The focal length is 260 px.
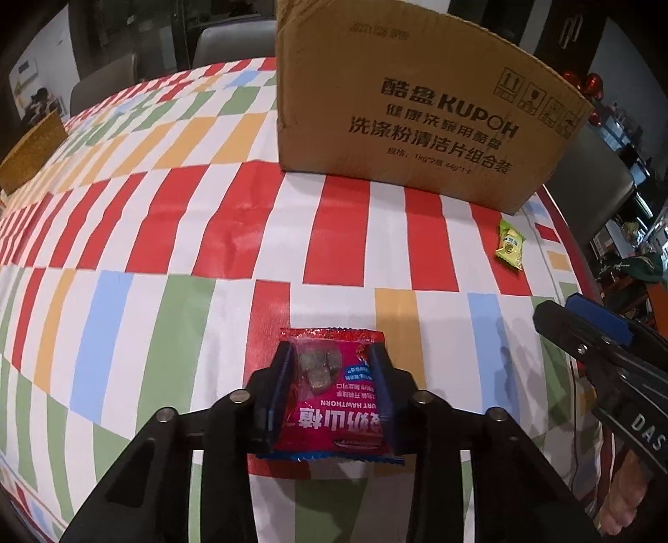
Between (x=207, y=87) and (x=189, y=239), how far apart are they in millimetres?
356

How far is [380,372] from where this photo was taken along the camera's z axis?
9.5cm

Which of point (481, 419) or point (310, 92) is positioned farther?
point (310, 92)

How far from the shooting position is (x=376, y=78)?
0.116 meters

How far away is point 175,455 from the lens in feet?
0.170

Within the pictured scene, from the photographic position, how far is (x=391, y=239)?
17.4cm

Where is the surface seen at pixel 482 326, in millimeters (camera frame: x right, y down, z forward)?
(102, 28, 150)

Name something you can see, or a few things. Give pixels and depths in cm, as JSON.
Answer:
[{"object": "red hawthorn snack packet", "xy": [334, 401], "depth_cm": 9.7}, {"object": "green candy packet", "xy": [509, 245], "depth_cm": 17.1}]

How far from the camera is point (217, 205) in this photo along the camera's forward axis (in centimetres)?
17.7

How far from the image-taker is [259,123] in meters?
0.237

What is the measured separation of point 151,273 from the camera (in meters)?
0.146

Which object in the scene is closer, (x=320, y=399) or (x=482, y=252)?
(x=320, y=399)

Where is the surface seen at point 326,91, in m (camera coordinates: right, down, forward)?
(-0.003, -0.121, 0.128)

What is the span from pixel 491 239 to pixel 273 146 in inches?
8.49

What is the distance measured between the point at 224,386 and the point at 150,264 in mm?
102

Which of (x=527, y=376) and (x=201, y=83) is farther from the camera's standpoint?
(x=201, y=83)

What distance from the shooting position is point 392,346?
140 mm

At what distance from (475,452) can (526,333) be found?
135 millimetres
